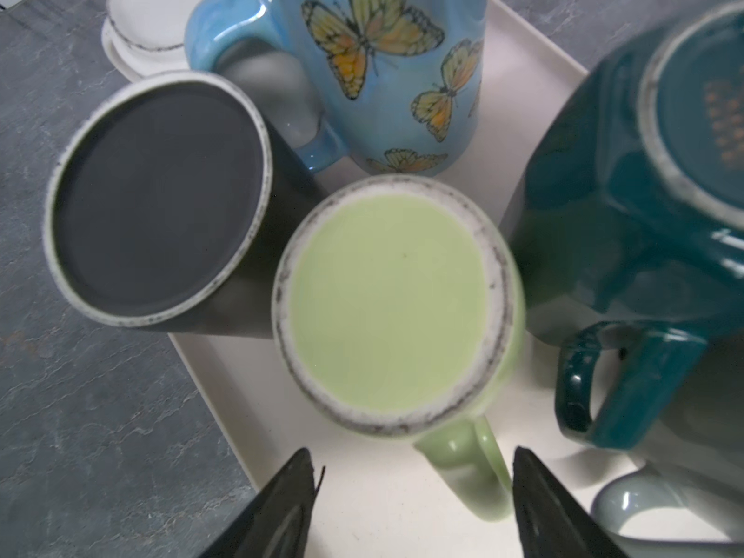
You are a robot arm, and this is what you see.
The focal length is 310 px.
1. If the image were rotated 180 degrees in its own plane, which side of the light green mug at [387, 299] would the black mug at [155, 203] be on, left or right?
right
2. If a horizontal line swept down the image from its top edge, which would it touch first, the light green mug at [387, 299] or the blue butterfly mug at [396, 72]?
the blue butterfly mug
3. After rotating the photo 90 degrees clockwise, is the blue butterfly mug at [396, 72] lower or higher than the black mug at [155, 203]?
lower
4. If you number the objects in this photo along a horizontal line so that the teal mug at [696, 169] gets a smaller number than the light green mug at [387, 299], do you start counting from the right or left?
right
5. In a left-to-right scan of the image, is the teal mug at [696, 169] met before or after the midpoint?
after
